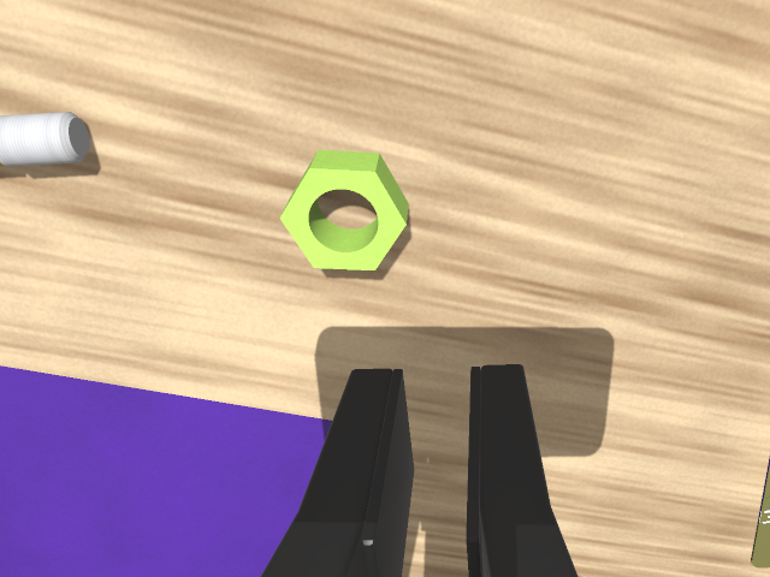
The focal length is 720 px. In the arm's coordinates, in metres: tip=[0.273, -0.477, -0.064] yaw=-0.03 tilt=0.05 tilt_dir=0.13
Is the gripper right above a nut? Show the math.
Nut: at (338, 239)
Spot straight below the gripper: (441, 309)
Offset right in the image ≈ -0.019 m
Offset up in the image ≈ 0.019 m
Image right, in the arm's axes = (cos(yaw), sin(yaw)) = (cos(-0.03), sin(-0.03)) = (1.000, -0.030)
Image up, in the arm's axes = (-sin(yaw), cos(yaw)) = (0.030, 1.000)
Move = offset right * image right + offset up * image up = -0.019 * (1.000, -0.030) + 0.019 * (0.030, 1.000) = (-0.018, 0.020) m
Target = tip + move = (0.273, -0.477) + (-0.018, 0.020) = (0.255, -0.457) m
Length of the move = sqrt((-0.018)^2 + 0.020^2) = 0.027 m
Lined up (within 0.02 m)? 0.027 >= 0.02, so no
